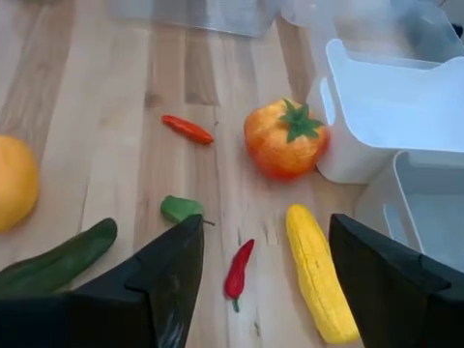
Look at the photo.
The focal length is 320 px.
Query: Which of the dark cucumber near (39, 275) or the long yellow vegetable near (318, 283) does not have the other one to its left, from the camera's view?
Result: the dark cucumber
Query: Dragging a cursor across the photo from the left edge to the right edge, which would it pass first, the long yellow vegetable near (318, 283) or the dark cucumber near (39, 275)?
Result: the dark cucumber
